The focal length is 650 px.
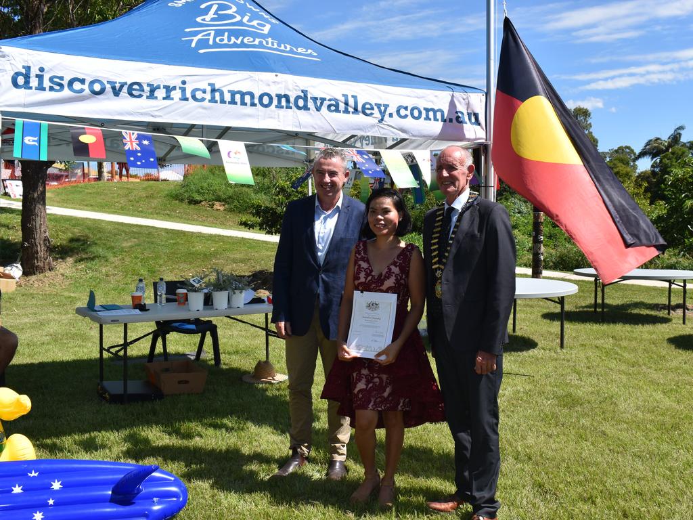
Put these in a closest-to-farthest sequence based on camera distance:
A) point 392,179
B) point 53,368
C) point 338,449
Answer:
point 338,449
point 392,179
point 53,368

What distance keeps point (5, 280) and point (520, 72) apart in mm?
3747

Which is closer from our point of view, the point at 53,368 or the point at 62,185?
the point at 53,368

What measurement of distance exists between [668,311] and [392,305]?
836 cm

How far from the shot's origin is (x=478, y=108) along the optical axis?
5.78m

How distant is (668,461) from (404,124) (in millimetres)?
3195

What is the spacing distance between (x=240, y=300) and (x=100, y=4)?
10.3m

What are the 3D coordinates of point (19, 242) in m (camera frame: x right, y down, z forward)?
(-7.43, -0.41, 14.80)

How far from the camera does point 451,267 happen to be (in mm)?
3244

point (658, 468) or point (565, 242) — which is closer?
point (658, 468)

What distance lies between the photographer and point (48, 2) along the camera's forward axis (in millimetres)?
13141

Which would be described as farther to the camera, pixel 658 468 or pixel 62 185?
pixel 62 185

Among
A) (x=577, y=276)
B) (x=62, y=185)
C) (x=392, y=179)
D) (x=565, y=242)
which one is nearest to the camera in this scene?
(x=392, y=179)

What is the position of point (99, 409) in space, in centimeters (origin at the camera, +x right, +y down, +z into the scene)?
(-204, 124, 536)

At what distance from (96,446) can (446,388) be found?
2598 millimetres

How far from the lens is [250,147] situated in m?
7.53

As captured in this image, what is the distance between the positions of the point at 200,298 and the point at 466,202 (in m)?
3.11

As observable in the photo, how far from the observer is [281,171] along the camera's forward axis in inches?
936

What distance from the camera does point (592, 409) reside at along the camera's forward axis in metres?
5.38

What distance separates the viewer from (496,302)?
10.2 feet

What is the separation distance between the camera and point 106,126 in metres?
6.16

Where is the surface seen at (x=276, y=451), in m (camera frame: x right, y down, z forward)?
(-0.48, 1.32, 4.47)

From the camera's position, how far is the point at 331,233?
13.1ft
